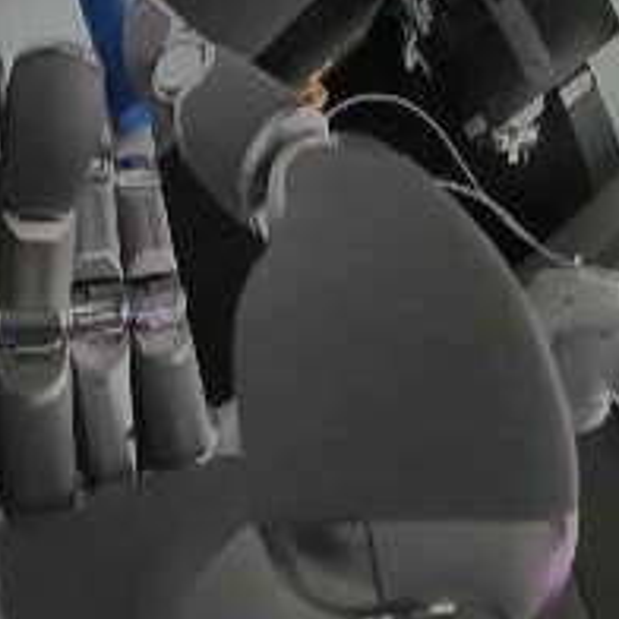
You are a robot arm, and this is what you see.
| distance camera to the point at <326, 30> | 117.4 cm. |
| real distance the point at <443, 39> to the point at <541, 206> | 243.1 cm. |
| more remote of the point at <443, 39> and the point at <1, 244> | The point at <443, 39>. |
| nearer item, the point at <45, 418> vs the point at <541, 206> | The point at <45, 418>. |
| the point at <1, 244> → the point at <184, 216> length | 162.1 cm. |
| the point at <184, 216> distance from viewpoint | 160.1 cm. |
